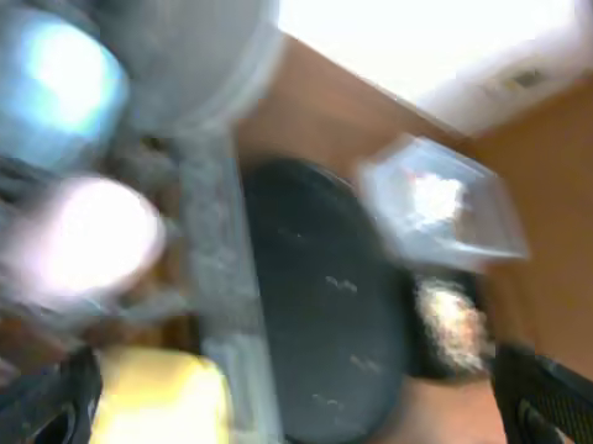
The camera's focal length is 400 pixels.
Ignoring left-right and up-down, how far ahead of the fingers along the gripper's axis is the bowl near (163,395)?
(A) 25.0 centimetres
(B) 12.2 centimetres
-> (B) 12.2 centimetres
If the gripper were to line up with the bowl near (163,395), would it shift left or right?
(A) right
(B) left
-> (B) left
